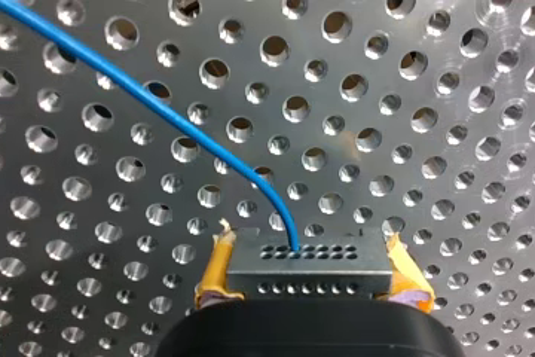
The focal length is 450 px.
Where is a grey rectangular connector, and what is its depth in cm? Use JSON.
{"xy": [339, 268], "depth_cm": 11.1}
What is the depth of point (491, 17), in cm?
14.1
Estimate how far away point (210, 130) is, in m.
0.149
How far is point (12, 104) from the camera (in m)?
0.138
